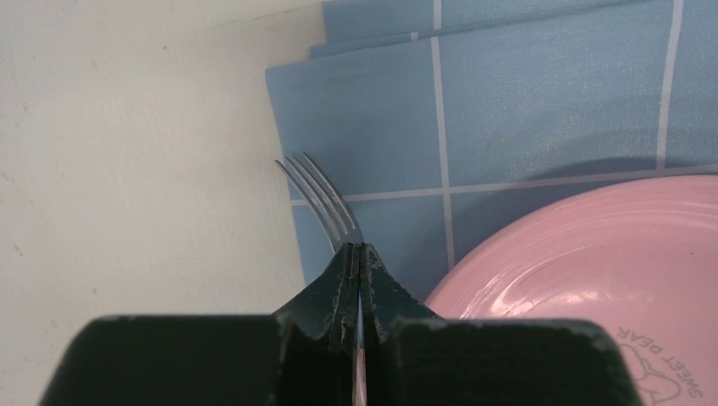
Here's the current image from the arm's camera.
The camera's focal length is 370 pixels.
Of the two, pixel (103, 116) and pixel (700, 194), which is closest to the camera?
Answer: pixel (700, 194)
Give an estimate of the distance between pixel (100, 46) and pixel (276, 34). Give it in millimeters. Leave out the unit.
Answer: 92
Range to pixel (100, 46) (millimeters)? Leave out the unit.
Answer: 177
